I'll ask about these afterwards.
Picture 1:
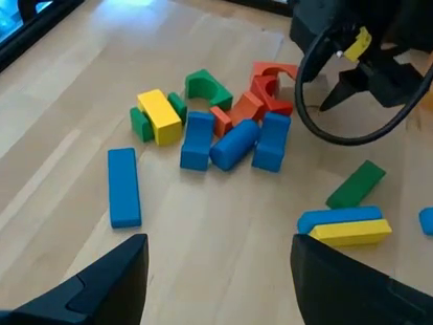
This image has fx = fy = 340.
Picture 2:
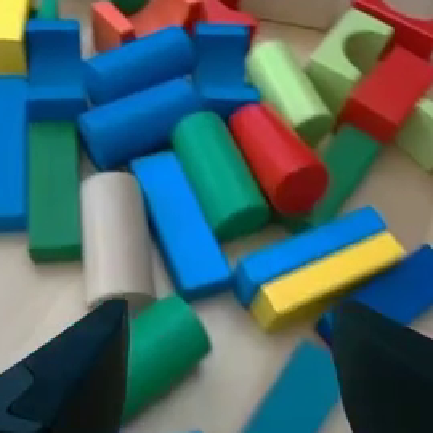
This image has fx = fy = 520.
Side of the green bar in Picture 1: right.
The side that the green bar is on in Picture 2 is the left.
